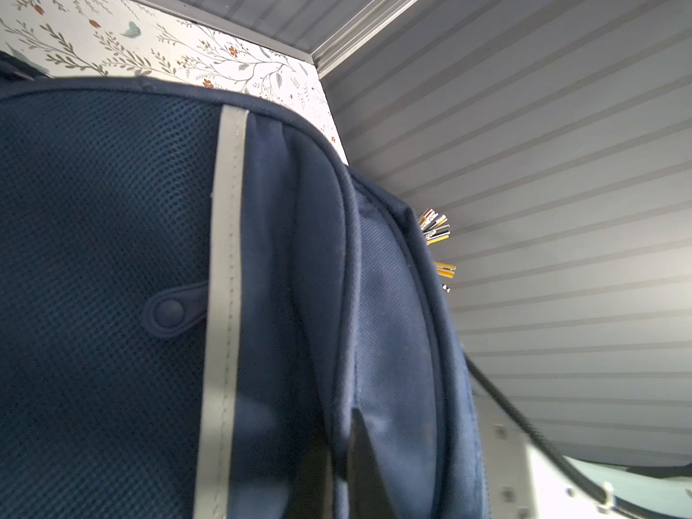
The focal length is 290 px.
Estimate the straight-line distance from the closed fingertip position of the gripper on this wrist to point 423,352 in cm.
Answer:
4.0

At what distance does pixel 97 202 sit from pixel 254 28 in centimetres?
57.5

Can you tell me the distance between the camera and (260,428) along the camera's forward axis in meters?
0.09

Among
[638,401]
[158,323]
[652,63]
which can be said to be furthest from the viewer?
[638,401]

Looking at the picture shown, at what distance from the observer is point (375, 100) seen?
2.158 ft

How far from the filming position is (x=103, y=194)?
9.3 centimetres

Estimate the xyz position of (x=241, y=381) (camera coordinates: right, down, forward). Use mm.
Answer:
(-33, 36, 92)

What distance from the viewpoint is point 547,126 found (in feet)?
1.73

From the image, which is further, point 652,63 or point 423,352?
point 652,63

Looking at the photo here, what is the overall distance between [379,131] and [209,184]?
638mm

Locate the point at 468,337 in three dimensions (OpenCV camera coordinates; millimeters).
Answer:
(293, 175, 712)

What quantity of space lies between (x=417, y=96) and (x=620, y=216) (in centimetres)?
42.0

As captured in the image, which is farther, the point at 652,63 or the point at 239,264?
the point at 652,63

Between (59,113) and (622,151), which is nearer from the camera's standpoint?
(59,113)

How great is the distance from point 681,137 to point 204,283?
68.5cm

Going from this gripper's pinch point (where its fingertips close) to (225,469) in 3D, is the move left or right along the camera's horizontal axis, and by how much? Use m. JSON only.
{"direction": "left", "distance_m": 0.032}

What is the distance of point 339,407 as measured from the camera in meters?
0.08

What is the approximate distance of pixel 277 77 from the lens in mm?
521

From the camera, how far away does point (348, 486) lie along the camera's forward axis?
2.55 inches

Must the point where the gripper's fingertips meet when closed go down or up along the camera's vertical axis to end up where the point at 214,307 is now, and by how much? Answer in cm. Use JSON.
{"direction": "up", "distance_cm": 3.7}

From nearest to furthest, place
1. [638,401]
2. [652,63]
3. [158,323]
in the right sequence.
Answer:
[158,323] < [652,63] < [638,401]

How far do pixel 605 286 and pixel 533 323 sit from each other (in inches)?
5.43

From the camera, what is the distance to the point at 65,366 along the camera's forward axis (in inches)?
3.27

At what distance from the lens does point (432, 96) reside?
0.60 meters

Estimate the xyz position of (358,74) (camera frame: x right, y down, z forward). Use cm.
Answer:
(2.7, -39.0, 65.8)

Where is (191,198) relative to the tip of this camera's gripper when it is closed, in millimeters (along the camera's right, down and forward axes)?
(-48, -70, 2)

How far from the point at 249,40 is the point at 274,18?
6.2cm
